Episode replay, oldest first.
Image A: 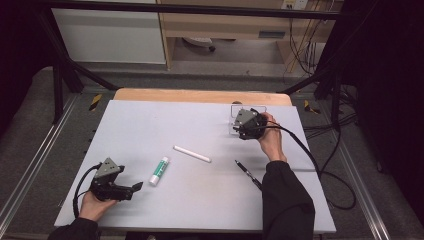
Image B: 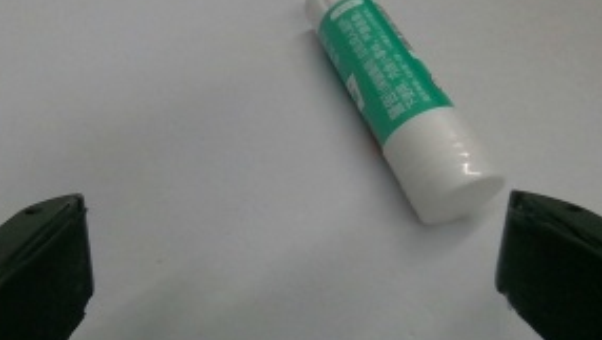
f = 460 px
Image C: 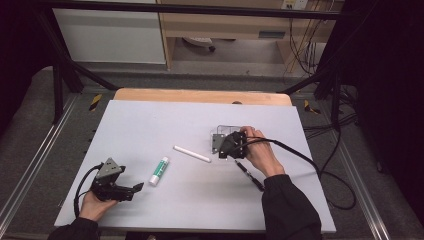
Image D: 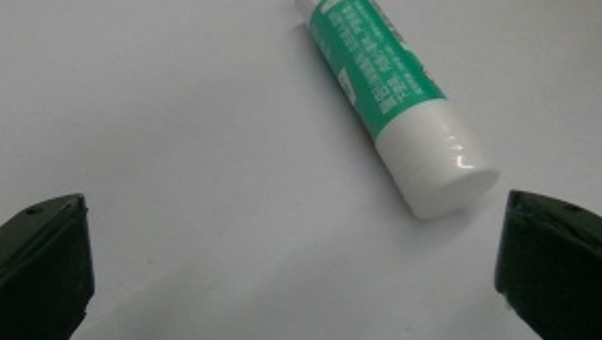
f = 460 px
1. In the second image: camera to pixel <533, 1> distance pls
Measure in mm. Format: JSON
{"answer_mm": 224}
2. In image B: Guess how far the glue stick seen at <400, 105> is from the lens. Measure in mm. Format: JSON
{"answer_mm": 142}
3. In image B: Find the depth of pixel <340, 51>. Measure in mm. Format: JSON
{"answer_mm": 162}
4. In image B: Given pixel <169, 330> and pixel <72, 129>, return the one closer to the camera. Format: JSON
{"answer": "pixel <169, 330>"}
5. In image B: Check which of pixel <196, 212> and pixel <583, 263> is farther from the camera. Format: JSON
{"answer": "pixel <196, 212>"}
